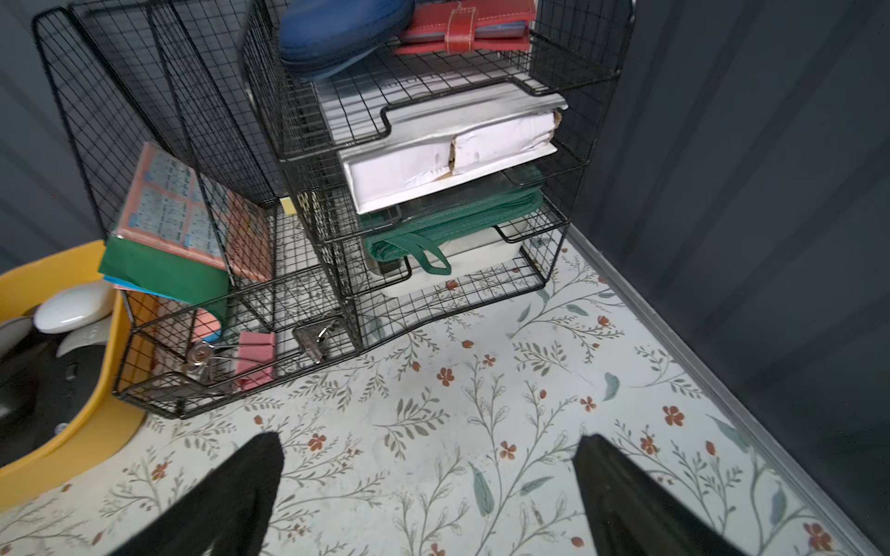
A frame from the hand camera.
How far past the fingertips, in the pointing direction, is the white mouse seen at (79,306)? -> Along the tool axis, the white mouse seen at (79,306) sits beyond the tool tip by 207 mm.
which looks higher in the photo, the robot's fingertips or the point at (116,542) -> The robot's fingertips are higher in the photo.
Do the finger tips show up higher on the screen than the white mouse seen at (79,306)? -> No.
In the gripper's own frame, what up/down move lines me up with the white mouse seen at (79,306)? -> The up/down offset of the white mouse seen at (79,306) from the tool axis, in the gripper's frame, is 85 mm down.
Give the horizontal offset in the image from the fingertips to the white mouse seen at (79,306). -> The TCP must translate sideways to align with the white mouse seen at (79,306), by 367 mm left.
